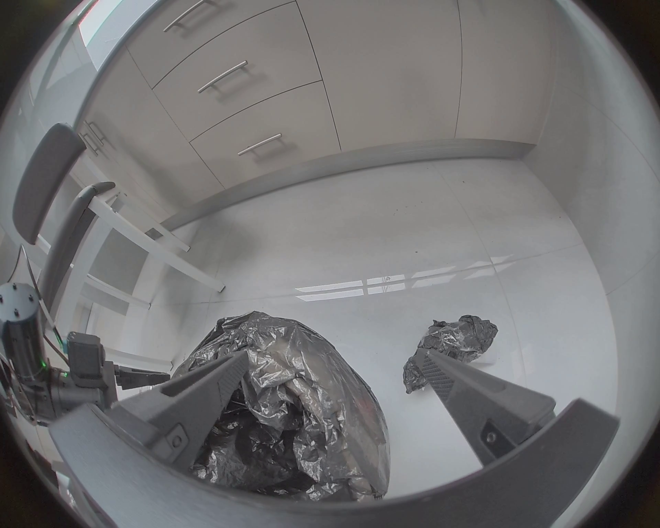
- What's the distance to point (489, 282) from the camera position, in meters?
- I'd say 0.313 meters.
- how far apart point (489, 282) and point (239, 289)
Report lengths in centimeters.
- Just about 64.6 centimeters.
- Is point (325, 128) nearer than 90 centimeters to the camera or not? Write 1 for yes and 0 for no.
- 1
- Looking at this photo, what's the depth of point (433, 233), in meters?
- Looks like 0.408 meters.
